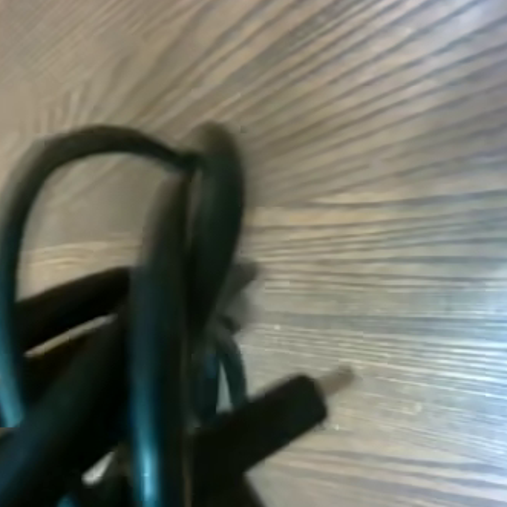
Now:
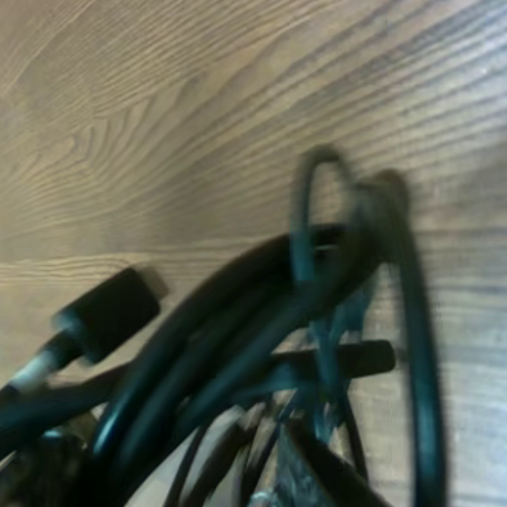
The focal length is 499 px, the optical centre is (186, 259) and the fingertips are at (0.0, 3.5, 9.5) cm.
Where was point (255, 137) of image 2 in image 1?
[192, 115]
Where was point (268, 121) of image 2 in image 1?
[204, 97]
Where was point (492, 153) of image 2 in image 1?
[427, 118]
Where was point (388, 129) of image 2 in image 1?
[320, 100]
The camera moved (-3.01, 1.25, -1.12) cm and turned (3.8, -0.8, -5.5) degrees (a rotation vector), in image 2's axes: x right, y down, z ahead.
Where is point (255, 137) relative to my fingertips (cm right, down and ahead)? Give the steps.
In image 1: (192, 115)
Lens distortion: small
Corrected for the turn = (192, 115) rotated by (-3.8, 0.8, 5.5) degrees = (211, 152)
Shift in x = 211 - 255 = -44 px
Pixels from centre = 211 - 186 = 25 px
Depth = (focal length * move right - pixels from centre * move ahead) / shift = (499 * (-3.01) - 25 * (-1.12)) / (-44) = (-1501.99 - (-28)) / (-44) = -1473.99 / (-44) = 33.5 cm
Right of the camera = (x - centre x) * depth / focal length = (255 - 186) * 33.5 / 499 = 4.6 cm
Down from the camera = (y - centre y) * depth / focal length = (137 - 259) * 33.5 / 499 = -8.2 cm
Offset = (right, down, depth) - fingertips = (4.6, -8.2, 33.5) - (0.0, 3.5, 9.5) = (4.6, -11.7, 24.0) cm
Would closing now pinch that exact spot? no
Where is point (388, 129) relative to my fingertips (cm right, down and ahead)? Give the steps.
In image 1: (320, 100)
Lens distortion: small
Corrected for the turn = (320, 100) rotated by (-3.8, 0.8, 5.5) degrees = (338, 149)
Shift in x = 338 - 388 = -50 px
Pixels from centre = 338 - 186 = 152 px
Depth = (focal length * move right - pixels from centre * move ahead) / shift = (499 * (-3.01) - 152 * (-1.12)) / (-50) = (-1501.99 - (-170.24)) / (-50) = -1331.75 / (-50) = 26.6 cm
Right of the camera = (x - centre x) * depth / focal length = (388 - 186) * 26.6 / 499 = 10.8 cm
Down from the camera = (y - centre y) * depth / focal length = (129 - 259) * 26.6 / 499 = -6.9 cm
Offset = (right, down, depth) - fingertips = (10.8, -6.9, 26.6) - (0.0, 3.5, 9.5) = (10.8, -10.4, 17.1) cm
Would closing now pinch that exact spot? no
